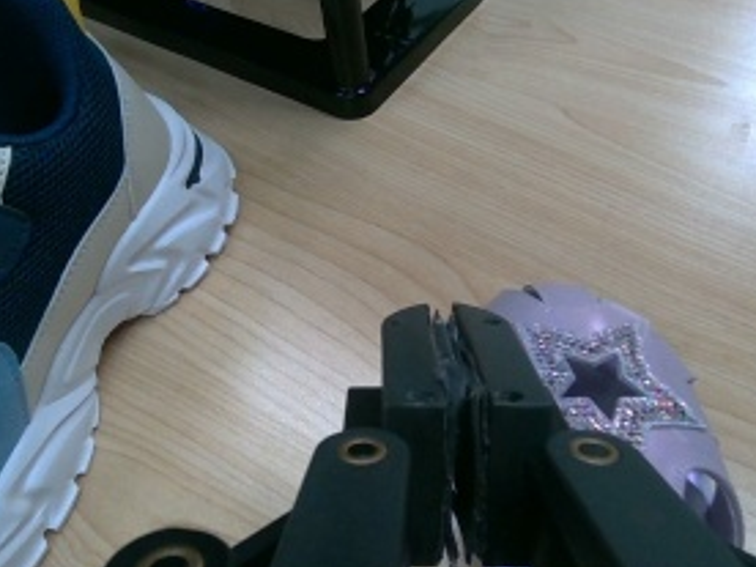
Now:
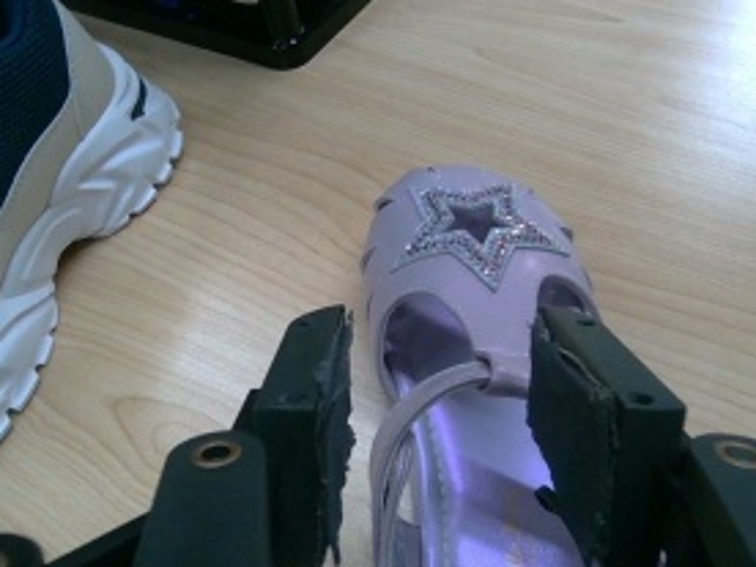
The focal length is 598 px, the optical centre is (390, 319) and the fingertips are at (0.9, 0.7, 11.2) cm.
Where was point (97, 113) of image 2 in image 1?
[151, 187]
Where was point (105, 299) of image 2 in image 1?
[151, 394]
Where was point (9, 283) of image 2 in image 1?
[50, 387]
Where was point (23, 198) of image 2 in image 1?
[69, 294]
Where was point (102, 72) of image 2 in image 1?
[158, 140]
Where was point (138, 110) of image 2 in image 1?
[193, 177]
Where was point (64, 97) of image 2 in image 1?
[118, 177]
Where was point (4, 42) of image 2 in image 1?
[56, 125]
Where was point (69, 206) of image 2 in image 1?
[117, 291]
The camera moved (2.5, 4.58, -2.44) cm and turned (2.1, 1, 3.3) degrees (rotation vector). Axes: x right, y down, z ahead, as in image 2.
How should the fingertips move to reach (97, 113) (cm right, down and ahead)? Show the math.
In image 1: (151, 187)
Lens distortion: small
With the camera's turn undone = (151, 187) rotated by (-2.1, -1, -3.3) degrees = (134, 223)
Shift in y = 223 - 113 = 110 px
Pixels from centre = 223 - 319 = -96 px
Depth = (focal length * move down - pixels from centre * move ahead) / shift = (598 * 4.58 - (-96) * (-2.44)) / 110 = (2738.84 - 234.24) / 110 = 2504.6 / 110 = 22.8 cm
Right of the camera = (x - centre x) * depth / focal length = (97 - 390) * 22.8 / 598 = -11.2 cm
Down from the camera = (y - centre y) * depth / focal length = (113 - 319) * 22.8 / 598 = -7.9 cm
Offset = (right, down, depth) - fingertips = (-11.2, -7.9, 22.8) - (0.9, 0.7, 11.2) = (-12.1, -8.6, 11.6) cm
If I closed now, would that point be between the fingertips? no
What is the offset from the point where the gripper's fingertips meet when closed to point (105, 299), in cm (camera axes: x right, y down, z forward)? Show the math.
In image 1: (151, 394)
Lens distortion: small
With the camera's turn undone = (151, 394) rotated by (-2.1, -1, -3.3) degrees = (143, 431)
Shift in y = 431 - 299 = 132 px
Pixels from centre = 431 - 319 = 112 px
Depth = (focal length * move down - pixels from centre * move ahead) / shift = (598 * 4.58 - 112 * (-2.44)) / 132 = (2738.84 - (-273.28)) / 132 = 3012.12 / 132 = 22.8 cm
Right of the camera = (x - centre x) * depth / focal length = (105 - 390) * 22.8 / 598 = -10.9 cm
Down from the camera = (y - centre y) * depth / focal length = (299 - 319) * 22.8 / 598 = -0.8 cm
Offset = (right, down, depth) - fingertips = (-10.9, -0.8, 22.8) - (0.9, 0.7, 11.2) = (-11.8, -1.5, 11.6) cm
If I closed now, would that point be between the fingertips? no
